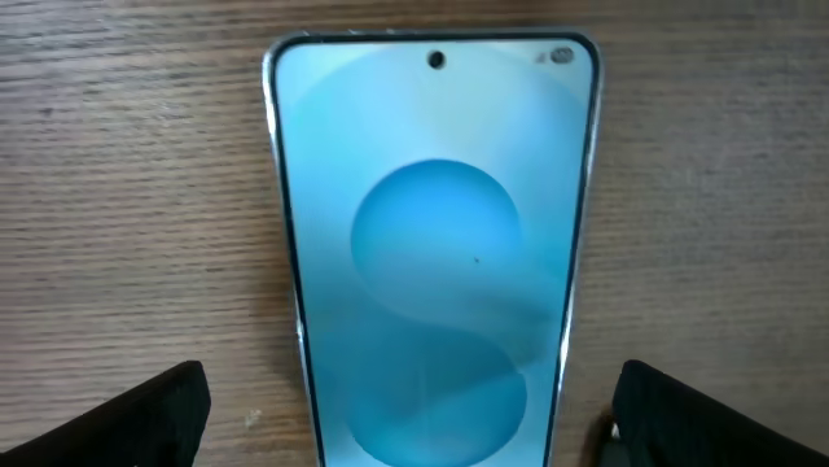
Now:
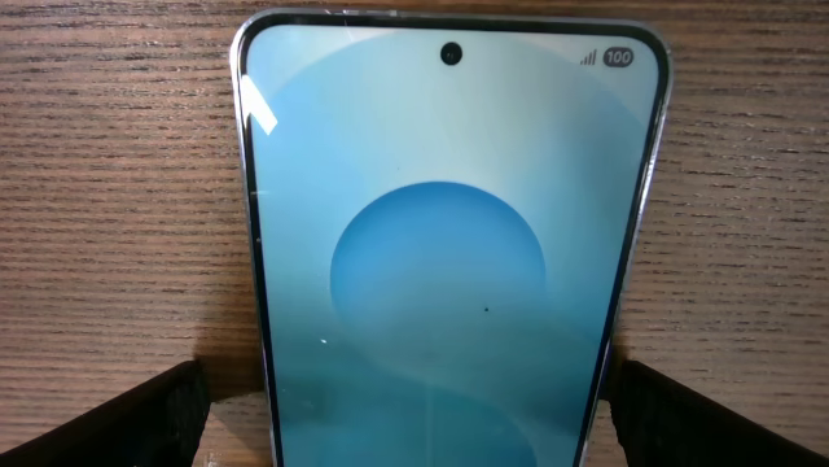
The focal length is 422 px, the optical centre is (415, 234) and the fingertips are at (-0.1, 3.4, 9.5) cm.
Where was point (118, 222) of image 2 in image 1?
[165, 214]
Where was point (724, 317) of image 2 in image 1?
[662, 254]
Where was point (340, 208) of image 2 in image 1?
[355, 187]
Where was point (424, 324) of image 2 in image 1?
[427, 278]
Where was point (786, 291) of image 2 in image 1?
[707, 229]
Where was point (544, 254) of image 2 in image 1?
[518, 211]
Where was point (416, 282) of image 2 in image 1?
[419, 243]
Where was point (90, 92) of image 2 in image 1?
[141, 107]
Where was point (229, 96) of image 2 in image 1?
[261, 103]
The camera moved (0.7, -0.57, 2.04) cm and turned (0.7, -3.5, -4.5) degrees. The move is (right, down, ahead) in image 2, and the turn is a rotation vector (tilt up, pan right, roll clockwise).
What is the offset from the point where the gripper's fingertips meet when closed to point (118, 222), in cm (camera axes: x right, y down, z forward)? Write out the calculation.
In image 1: (165, 214)
Lens distortion: small
Corrected for the turn = (165, 214) rotated by (-0.7, 3.5, 4.5) degrees = (201, 202)
Disparity in x = 201 - 118 = 83 px
Pixels from centre = 201 - 415 = -214 px
Depth = (focal length * move right - pixels from centre * move ahead) / disparity = (422 * 0.7 - (-214) * 2.04) / 83 = (295.4 - (-436.56)) / 83 = 731.96 / 83 = 8.8 cm
Right of the camera = (x - centre x) * depth / focal length = (118 - 415) * 8.8 / 422 = -6.2 cm
Down from the camera = (y - centre y) * depth / focal length = (222 - 234) * 8.8 / 422 = -0.3 cm
Offset = (right, down, depth) - fingertips = (-6.2, -0.3, 8.8) - (-0.1, 3.4, 9.5) = (-6.1, -3.7, -0.7) cm
Between the fingers? no
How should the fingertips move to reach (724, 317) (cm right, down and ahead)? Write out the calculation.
In image 1: (662, 254)
Lens distortion: small
Corrected for the turn = (662, 254) rotated by (-0.7, 3.5, 4.5) degrees = (696, 281)
Disparity in y = 281 - 317 = -36 px
Pixels from centre = 281 - 234 = 47 px
Depth = (focal length * move down - pixels from centre * move ahead) / disparity = (422 * (-0.57) - 47 * 2.04) / (-36) = (-240.54 - 95.88) / (-36) = -336.42 / (-36) = 9.3 cm
Right of the camera: about 7.0 cm
Down from the camera: about 1.8 cm
Offset = (right, down, depth) - fingertips = (7.0, 1.8, 9.3) - (-0.1, 3.4, 9.5) = (7.1, -1.6, -0.2) cm
Between the fingers? no
